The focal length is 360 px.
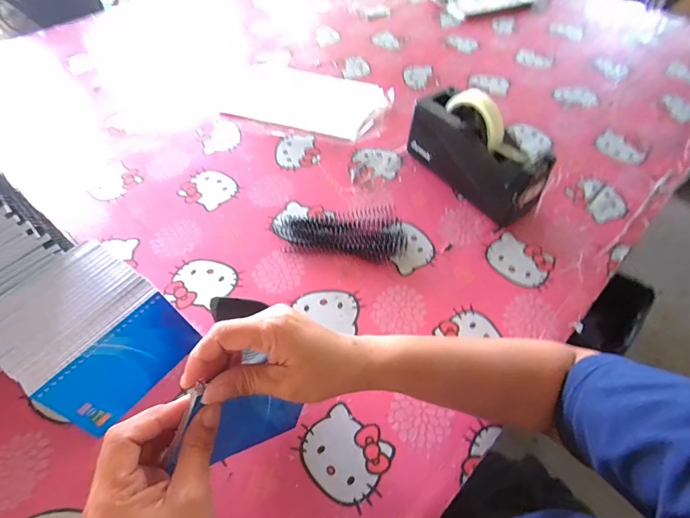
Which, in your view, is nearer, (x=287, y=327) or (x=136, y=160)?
(x=287, y=327)

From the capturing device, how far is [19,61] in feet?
2.452

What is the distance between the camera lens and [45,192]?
515 mm

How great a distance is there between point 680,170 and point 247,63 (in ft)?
2.626

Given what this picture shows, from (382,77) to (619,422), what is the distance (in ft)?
2.197

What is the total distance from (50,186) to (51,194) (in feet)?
0.051

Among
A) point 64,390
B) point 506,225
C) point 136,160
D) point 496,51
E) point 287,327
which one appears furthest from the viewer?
point 496,51

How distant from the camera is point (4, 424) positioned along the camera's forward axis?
0.353m

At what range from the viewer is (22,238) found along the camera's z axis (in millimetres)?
343

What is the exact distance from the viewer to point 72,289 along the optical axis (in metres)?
0.361

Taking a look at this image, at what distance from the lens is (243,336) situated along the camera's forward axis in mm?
229

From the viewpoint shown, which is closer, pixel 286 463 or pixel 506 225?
pixel 286 463

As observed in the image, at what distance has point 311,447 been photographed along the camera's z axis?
35.1 centimetres

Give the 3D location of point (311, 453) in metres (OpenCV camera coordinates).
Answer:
(-0.032, 0.188, 0.348)

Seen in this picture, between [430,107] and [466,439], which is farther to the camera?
[430,107]

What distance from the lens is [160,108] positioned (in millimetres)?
673

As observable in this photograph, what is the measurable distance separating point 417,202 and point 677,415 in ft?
1.202

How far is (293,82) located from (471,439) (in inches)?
27.45

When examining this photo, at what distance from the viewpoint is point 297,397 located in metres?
0.242

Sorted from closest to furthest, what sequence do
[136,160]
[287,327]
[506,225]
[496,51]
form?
[287,327], [506,225], [136,160], [496,51]

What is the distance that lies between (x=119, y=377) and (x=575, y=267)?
0.542m

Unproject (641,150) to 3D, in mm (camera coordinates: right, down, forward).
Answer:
(484, -177, 587)

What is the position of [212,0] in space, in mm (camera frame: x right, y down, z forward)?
(-350, -683, 951)
